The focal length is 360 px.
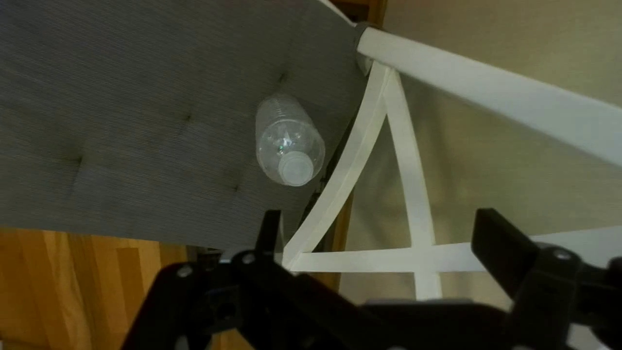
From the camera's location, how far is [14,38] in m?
0.365

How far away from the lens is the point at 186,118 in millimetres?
442

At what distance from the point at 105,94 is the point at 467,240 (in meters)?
0.565

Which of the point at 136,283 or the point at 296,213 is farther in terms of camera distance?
the point at 136,283

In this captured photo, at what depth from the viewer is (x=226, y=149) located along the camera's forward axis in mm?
473

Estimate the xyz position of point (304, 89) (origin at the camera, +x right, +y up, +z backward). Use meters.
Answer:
(-0.012, 0.113, -0.461)

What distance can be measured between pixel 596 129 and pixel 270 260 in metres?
0.226

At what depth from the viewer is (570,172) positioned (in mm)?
417

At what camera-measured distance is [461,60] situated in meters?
0.315

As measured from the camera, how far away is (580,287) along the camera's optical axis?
0.361ft

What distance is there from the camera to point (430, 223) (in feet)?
1.176

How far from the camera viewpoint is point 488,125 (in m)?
0.544

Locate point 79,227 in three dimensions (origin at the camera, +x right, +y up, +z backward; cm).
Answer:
(-30.2, -6.6, -46.2)

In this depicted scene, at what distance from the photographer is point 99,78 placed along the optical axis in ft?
1.303

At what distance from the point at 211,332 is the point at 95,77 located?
387mm

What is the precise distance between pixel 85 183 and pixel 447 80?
0.433 meters

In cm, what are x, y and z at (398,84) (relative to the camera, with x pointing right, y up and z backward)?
(9.4, 10.2, -39.7)

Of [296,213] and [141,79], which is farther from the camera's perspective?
[296,213]

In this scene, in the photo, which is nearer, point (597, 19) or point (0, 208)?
point (597, 19)

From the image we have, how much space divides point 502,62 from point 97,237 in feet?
3.473

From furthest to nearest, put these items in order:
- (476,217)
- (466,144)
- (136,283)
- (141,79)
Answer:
(136,283) > (466,144) > (141,79) > (476,217)

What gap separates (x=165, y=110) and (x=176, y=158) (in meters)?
0.064

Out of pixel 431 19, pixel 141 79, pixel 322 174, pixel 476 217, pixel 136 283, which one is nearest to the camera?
pixel 476 217
